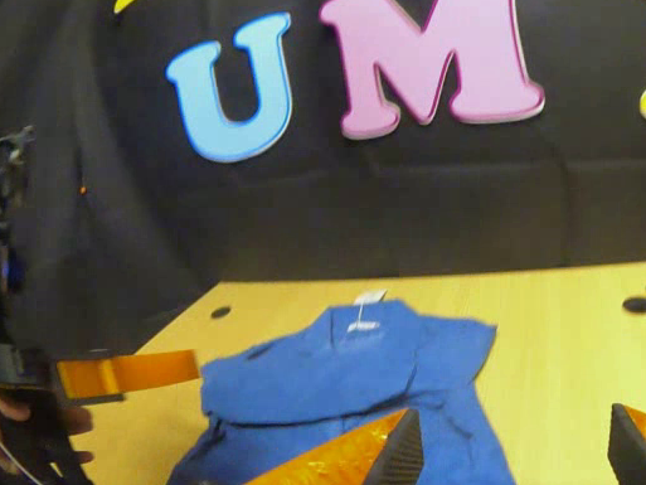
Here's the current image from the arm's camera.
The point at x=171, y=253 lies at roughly 105.6cm from the camera.
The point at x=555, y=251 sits 61.7cm from the camera.
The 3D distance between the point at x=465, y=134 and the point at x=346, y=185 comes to 24.6cm.
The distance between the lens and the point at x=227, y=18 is 69.0cm.
